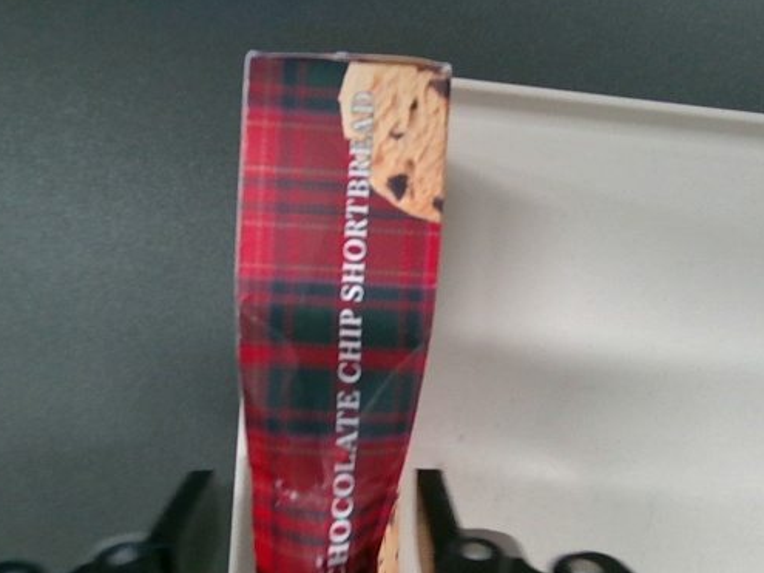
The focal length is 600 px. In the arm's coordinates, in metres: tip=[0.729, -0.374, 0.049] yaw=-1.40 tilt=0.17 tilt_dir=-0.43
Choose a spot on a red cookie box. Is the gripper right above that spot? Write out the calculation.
Red cookie box: pixel (337, 335)
Where the gripper would land: (308, 488)
Error right in the picture ≈ 0.005 m
Error up in the picture ≈ 0.047 m
Picture right, in the arm's axes = (cos(yaw), sin(yaw)) = (cos(-1.40), sin(-1.40)) = (0.170, -0.985)
Picture up, in the arm's axes = (-sin(yaw), cos(yaw)) = (0.985, 0.170)
Move = error right · picture right + error up · picture up = 0.005 · (0.170, -0.985) + 0.047 · (0.985, 0.170) = (0.047, 0.003) m
New position = tip + move = (0.729, -0.374) + (0.047, 0.003) = (0.776, -0.371) m
Distance to move = √(0.047² + 0.003²) = 0.047 m
Lined up (within 0.02 m)? 0.047 ≥ 0.02, so no
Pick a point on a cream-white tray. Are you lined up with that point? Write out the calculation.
Cream-white tray: pixel (625, 352)
Where the gripper would land: (308, 488)
Error right in the picture ≈ 0.113 m
Error up in the picture ≈ 0.031 m
Picture right, in the arm's axes = (cos(yaw), sin(yaw)) = (cos(-1.40), sin(-1.40)) = (0.170, -0.985)
Picture up, in the arm's axes = (-sin(yaw), cos(yaw)) = (0.985, 0.170)
Move = error right · picture right + error up · picture up = 0.113 · (0.170, -0.985) + 0.031 · (0.985, 0.170) = (0.050, -0.106) m
New position = tip + move = (0.729, -0.374) + (0.050, -0.106) = (0.779, -0.480) m
Distance to move = √(0.050² + (-0.106)²) = 0.117 m
Lined up (within 0.02 m)? 0.117 ≥ 0.02, so no
